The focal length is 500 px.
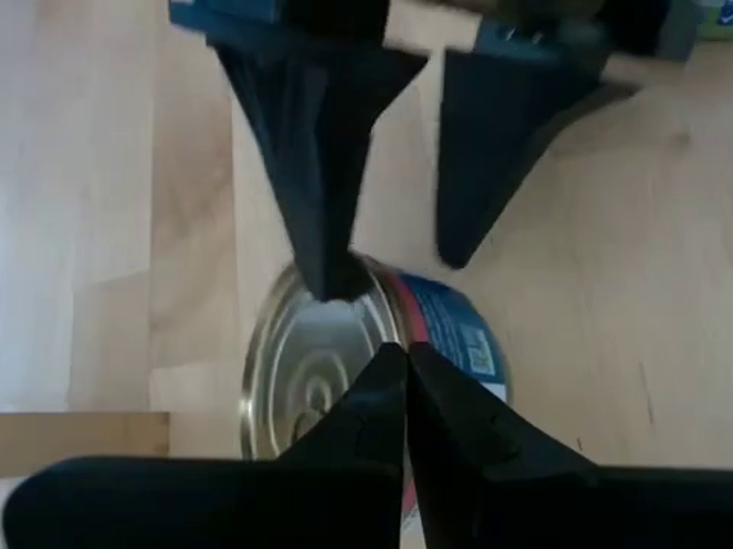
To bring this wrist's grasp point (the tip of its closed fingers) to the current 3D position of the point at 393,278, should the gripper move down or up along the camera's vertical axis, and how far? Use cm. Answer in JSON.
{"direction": "up", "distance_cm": 1.9}

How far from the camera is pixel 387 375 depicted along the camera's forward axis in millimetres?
85

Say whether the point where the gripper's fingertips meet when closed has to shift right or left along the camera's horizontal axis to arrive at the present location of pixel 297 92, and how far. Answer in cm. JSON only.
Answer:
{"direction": "left", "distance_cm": 2.3}

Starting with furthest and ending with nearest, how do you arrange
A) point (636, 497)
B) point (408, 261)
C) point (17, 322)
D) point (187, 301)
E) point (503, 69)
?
point (17, 322), point (187, 301), point (408, 261), point (503, 69), point (636, 497)

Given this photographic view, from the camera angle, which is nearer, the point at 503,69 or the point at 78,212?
the point at 503,69

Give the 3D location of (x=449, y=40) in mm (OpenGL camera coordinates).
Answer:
(36, 103, -217)

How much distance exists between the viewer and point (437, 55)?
218mm

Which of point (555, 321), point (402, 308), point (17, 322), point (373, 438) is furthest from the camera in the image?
point (17, 322)

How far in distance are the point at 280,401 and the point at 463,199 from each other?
0.282ft

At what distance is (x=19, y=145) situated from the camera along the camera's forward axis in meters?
0.287

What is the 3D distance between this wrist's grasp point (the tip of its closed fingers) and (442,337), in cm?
1.3

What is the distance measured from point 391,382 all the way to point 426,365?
0.011 meters

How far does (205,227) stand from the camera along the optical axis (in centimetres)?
23.2

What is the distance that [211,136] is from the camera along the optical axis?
24.5 centimetres

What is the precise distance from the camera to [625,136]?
18.5 cm

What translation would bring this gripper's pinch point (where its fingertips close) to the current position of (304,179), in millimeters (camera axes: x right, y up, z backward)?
(-22, 42, -2)

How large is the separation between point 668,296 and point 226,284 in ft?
0.568

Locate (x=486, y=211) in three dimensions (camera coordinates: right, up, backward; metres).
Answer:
(0.038, 0.020, -0.157)

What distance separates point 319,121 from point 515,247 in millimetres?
111

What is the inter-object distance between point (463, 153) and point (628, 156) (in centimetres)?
6.9

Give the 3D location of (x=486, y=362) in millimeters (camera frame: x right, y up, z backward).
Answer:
(30, -22, -123)

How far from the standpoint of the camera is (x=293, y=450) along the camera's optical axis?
6.1cm

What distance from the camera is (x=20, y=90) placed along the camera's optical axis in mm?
299

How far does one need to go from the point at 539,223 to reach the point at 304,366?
0.356 ft

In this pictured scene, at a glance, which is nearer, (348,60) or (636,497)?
(636,497)

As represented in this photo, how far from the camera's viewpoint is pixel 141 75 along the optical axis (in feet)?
0.887

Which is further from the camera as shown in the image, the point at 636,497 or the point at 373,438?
the point at 373,438
